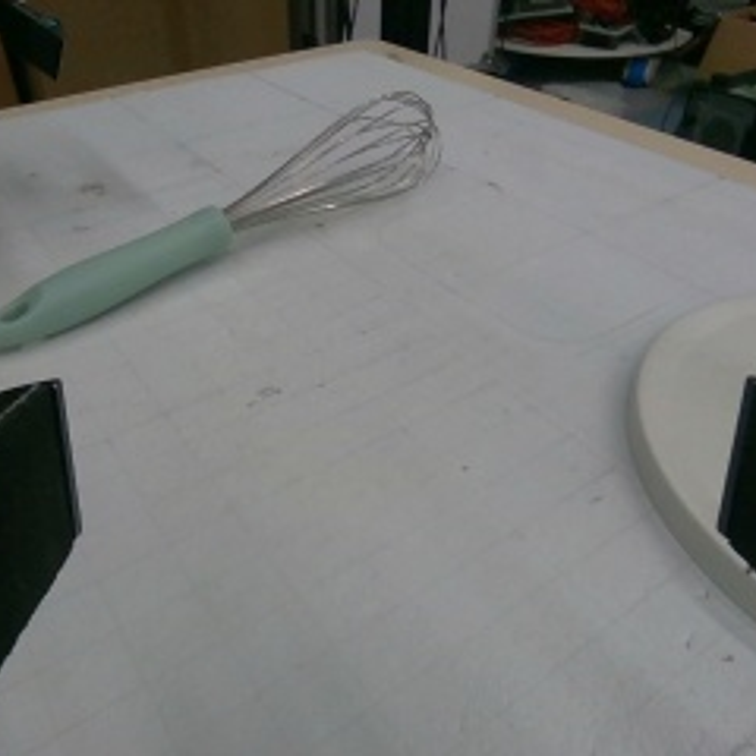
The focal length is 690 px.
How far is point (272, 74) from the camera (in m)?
0.618
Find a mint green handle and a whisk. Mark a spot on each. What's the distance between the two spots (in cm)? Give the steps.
Mint green handle: pixel (105, 278), depth ≈ 31.1 cm
Whisk: pixel (373, 155), depth ≈ 46.5 cm
Difference across the image ≈ 17.0 cm
Depth difference = 46.5 − 31.1 = 15.4 cm
Straight-line distance = √(difference across the image² + depth difference²) = √(17.0² + 15.4²) = 22.9 cm
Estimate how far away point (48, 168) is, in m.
0.465
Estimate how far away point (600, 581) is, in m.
0.204
